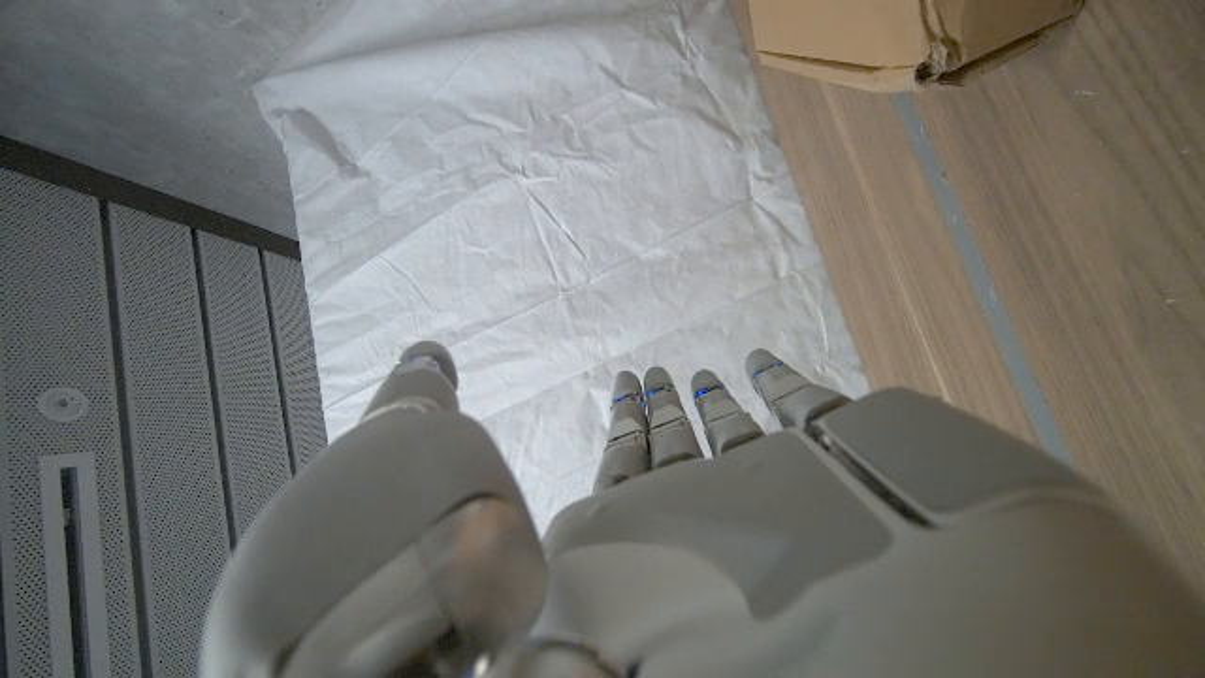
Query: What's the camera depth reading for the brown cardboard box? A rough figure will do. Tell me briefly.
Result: 8 inches.
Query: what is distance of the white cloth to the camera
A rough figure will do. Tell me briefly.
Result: Roughly 25 inches.
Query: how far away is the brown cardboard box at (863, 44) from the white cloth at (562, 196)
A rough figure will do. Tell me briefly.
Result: Close to 19 inches.
